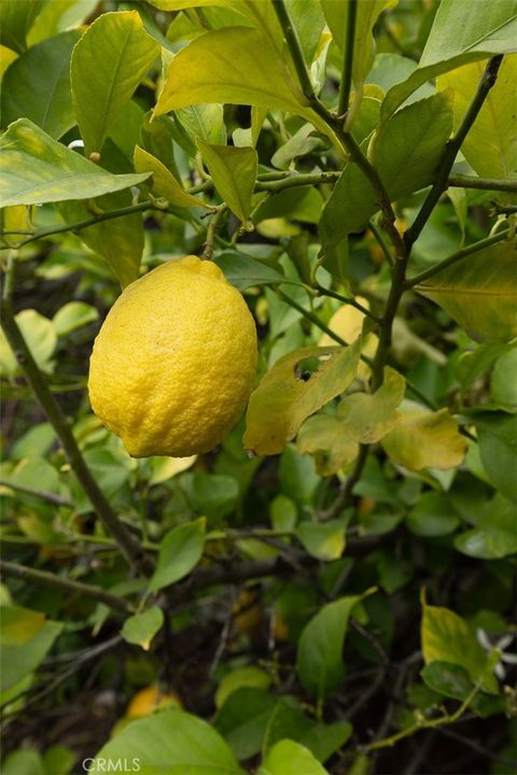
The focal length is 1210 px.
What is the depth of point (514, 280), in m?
0.611
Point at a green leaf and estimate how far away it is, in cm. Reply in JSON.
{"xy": [393, 166], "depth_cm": 53.9}
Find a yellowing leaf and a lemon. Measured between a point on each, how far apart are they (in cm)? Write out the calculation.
Yellowing leaf: at (108, 72), depth: about 55.8 cm
Lemon: at (175, 360), depth: about 54.0 cm
Offset in the image plane: about 13.7 cm
Depth offset = 55.8 - 54.0 = 1.8 cm
Distance = sqrt(offset in the image plane^2 + depth offset^2) = sqrt(13.7^2 + 1.8^2) = 13.8 cm
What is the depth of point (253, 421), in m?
0.609
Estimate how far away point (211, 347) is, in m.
0.543
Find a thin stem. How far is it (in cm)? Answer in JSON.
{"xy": [453, 150], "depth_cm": 54.3}
